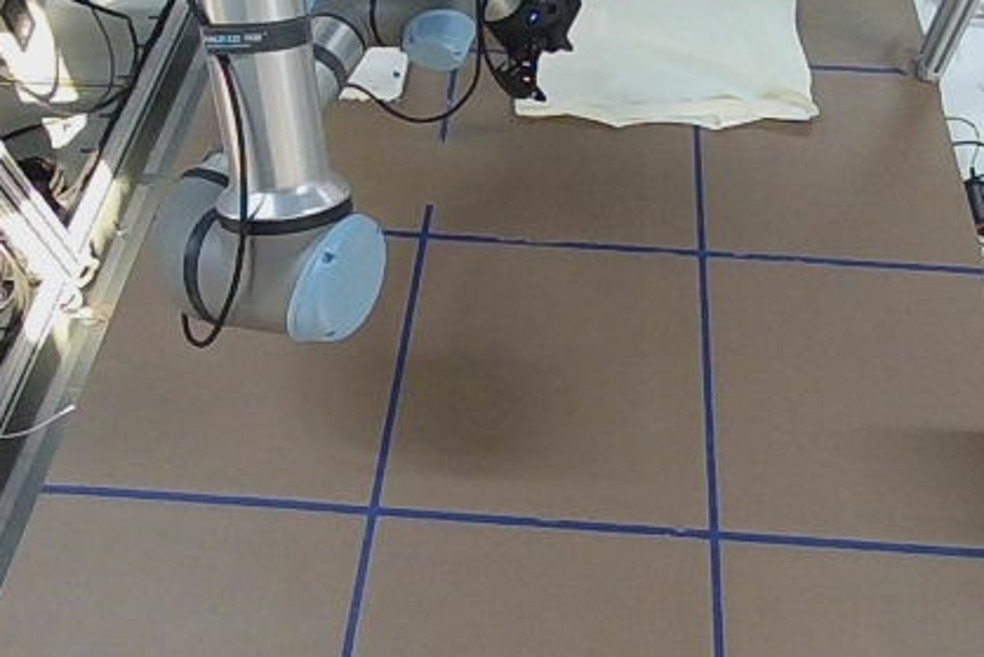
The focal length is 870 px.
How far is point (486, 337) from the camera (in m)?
1.156
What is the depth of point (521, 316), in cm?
117.6
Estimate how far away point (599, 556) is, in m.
0.992
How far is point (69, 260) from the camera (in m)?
2.103
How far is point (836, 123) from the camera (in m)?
1.387
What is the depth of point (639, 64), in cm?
145.5
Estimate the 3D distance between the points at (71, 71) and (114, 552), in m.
1.896
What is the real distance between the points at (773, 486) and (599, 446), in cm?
21.3
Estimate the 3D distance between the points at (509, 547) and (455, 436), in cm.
15.2
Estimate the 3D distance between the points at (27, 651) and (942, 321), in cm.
117.2
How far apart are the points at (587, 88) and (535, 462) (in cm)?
65.0
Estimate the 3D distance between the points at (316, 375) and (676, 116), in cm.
68.6
